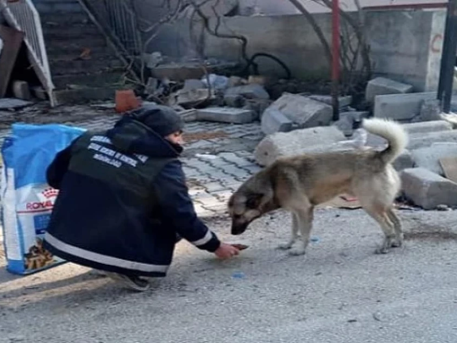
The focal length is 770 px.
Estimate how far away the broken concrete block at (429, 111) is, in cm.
864.8
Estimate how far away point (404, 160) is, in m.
7.098
